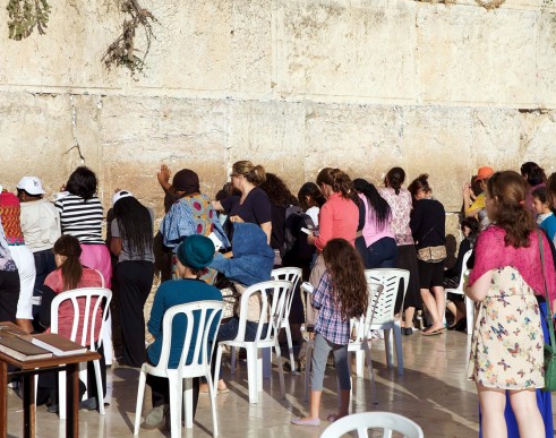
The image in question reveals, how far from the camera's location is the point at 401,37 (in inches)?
461

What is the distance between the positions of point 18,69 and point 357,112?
352 centimetres

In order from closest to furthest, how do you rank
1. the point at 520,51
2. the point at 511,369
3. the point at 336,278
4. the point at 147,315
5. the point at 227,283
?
the point at 511,369 < the point at 336,278 < the point at 227,283 < the point at 147,315 < the point at 520,51

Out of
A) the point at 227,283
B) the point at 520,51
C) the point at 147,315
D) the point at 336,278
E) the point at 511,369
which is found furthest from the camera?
the point at 520,51

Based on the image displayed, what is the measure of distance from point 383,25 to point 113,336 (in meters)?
4.18

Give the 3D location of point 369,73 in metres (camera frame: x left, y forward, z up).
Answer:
(-0.92, 11.53, 1.47)

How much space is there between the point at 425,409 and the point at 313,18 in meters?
4.64

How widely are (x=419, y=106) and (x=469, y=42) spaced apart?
0.94 meters

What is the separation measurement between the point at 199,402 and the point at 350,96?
440 centimetres

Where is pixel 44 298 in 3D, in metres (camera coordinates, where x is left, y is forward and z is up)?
(1.61, 7.89, -0.55)

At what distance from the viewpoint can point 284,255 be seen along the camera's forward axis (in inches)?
400

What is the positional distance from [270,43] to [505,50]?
2.95 meters

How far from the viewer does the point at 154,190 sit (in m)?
10.2

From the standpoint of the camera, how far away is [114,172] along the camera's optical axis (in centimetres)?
1002

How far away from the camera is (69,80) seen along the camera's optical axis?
9808 millimetres

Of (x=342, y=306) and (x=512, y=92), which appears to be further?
(x=512, y=92)

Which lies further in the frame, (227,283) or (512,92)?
(512,92)

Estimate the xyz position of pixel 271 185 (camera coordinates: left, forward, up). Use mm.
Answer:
(60, 10035, 297)

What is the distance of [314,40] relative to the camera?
438 inches

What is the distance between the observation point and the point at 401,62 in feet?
38.5

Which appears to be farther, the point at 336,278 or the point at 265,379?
the point at 265,379

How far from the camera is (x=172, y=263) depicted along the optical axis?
9822 millimetres

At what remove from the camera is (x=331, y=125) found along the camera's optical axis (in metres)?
11.3
